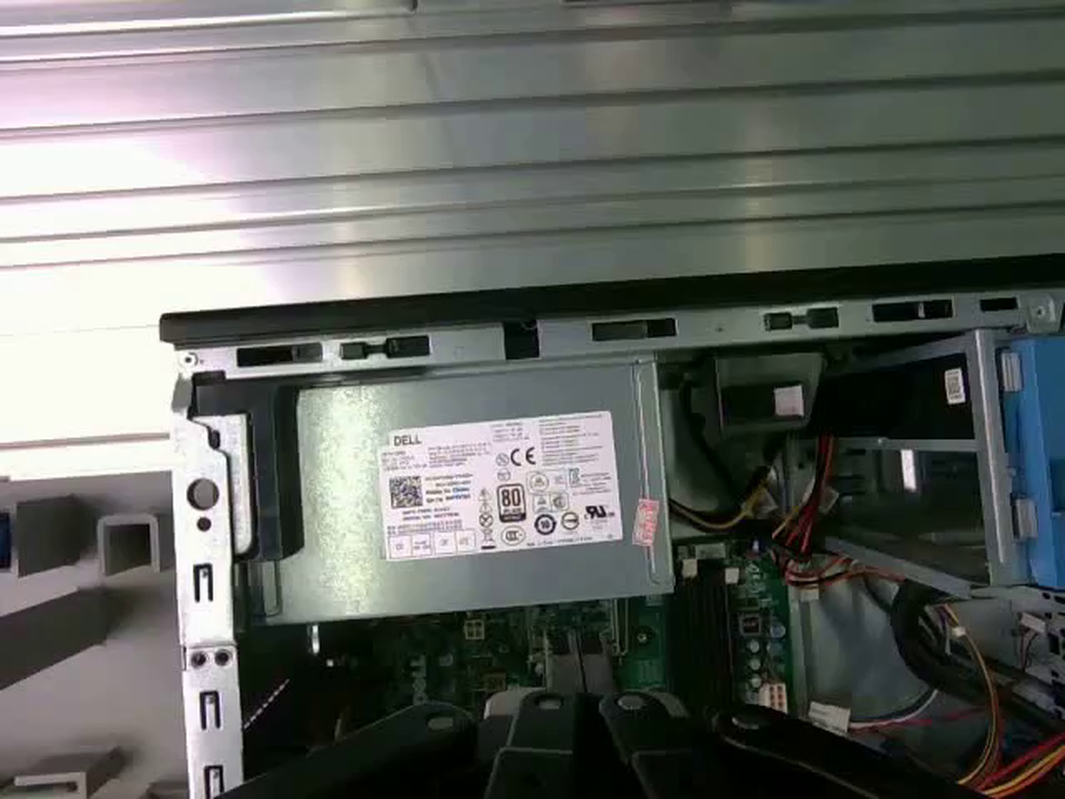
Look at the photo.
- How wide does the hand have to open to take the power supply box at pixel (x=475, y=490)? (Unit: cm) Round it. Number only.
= 8
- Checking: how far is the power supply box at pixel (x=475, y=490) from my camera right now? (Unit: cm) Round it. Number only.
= 21
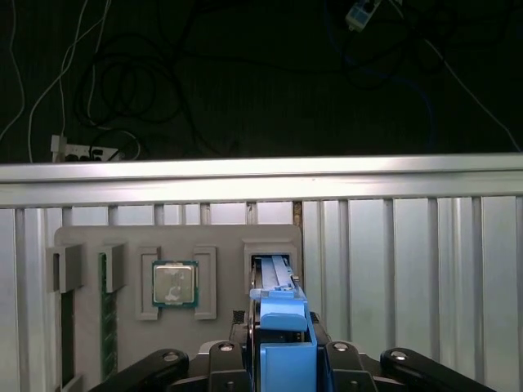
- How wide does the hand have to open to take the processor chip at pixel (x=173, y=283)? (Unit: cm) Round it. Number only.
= 4
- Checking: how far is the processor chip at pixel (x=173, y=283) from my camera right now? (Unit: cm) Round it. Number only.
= 26
